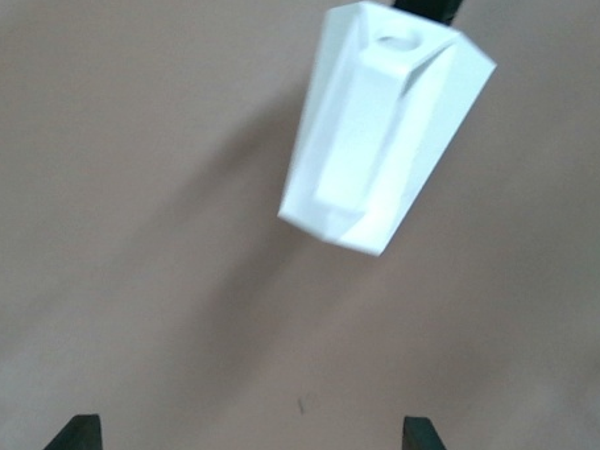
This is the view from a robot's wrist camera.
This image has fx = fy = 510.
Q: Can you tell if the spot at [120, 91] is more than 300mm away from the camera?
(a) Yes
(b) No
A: a
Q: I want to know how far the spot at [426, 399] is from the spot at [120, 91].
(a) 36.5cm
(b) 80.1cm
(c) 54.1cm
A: c
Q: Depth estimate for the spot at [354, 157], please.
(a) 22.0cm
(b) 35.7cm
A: a
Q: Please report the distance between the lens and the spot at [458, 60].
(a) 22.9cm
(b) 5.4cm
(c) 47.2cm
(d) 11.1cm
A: a
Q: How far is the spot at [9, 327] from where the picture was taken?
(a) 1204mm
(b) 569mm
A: b
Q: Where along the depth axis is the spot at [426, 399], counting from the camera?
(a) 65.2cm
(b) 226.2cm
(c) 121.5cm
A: a
